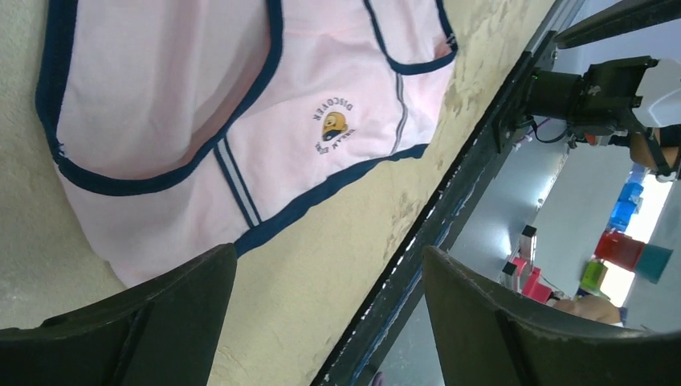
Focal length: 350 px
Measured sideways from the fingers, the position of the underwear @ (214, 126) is 0.059 m to the left.
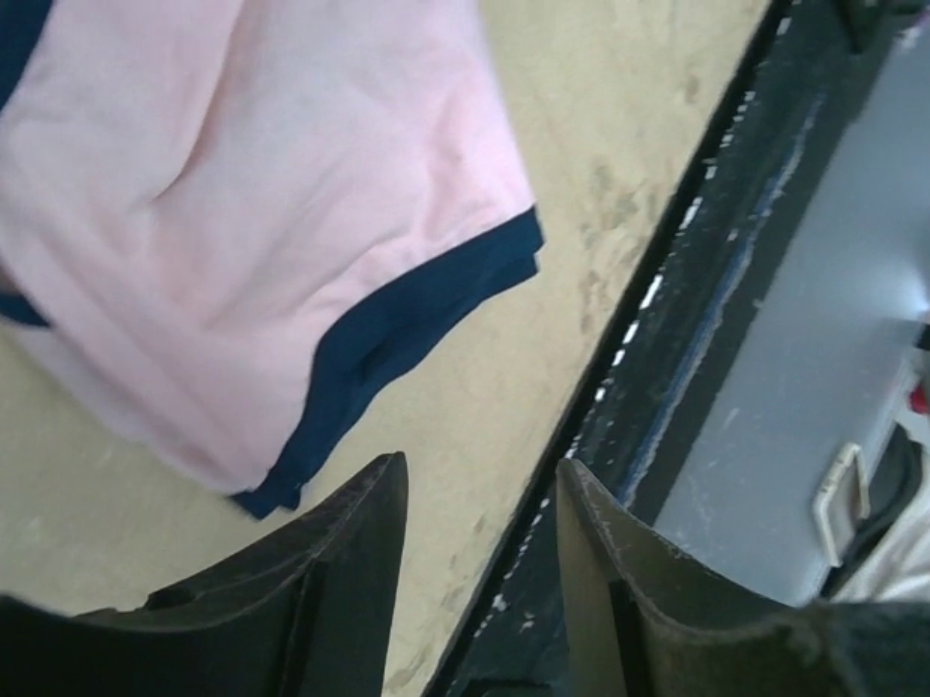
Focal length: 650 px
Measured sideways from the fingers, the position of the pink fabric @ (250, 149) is 0.062 m to the left.
